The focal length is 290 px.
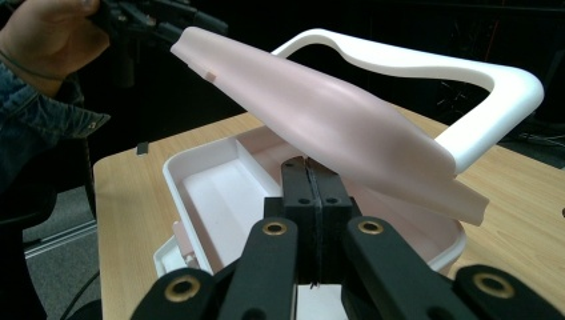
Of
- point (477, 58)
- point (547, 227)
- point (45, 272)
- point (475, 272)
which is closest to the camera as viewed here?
point (475, 272)

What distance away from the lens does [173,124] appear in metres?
1.29

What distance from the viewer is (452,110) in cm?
179.2

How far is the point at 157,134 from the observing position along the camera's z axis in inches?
50.94

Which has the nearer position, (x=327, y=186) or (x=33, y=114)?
(x=327, y=186)

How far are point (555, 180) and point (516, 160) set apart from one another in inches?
2.13

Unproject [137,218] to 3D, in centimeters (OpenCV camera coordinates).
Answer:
(-20.1, 8.0, 40.4)

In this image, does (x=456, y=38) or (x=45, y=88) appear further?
(x=456, y=38)

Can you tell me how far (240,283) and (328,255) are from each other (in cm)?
3.3

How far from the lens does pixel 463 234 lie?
6.97 inches

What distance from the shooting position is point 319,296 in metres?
0.18

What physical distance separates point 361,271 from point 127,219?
0.42 m

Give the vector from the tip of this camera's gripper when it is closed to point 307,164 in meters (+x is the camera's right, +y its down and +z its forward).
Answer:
(0.000, -0.007, -0.008)

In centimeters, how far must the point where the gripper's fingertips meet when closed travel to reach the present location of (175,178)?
19.5

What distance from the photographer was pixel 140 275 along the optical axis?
0.33 metres

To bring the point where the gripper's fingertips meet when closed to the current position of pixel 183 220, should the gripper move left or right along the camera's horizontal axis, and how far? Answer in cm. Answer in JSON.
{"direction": "left", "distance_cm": 7.8}

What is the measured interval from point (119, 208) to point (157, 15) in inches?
10.85

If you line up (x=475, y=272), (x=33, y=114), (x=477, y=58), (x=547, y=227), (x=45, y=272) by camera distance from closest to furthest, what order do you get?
(x=475, y=272)
(x=33, y=114)
(x=547, y=227)
(x=45, y=272)
(x=477, y=58)

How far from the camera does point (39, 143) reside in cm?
33.9

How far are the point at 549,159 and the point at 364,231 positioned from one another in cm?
196.5

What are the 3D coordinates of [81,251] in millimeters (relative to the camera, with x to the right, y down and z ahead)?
(-884, 401, 1273)

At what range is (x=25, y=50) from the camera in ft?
0.91

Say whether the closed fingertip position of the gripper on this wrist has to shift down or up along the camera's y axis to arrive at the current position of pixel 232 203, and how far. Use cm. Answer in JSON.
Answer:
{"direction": "down", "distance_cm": 2.9}

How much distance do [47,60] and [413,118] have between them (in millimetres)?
581

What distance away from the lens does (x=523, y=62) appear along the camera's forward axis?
162.8cm

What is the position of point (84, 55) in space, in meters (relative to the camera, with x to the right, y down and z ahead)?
(-0.212, -0.114, 0.309)

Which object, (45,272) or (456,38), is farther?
(456,38)
